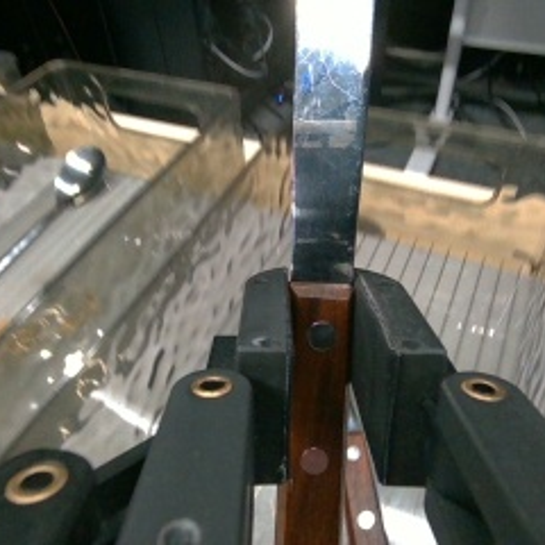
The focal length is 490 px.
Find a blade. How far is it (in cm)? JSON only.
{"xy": [334, 23], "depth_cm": 8.3}
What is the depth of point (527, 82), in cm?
164.8
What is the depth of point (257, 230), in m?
0.286
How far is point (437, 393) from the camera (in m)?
0.074
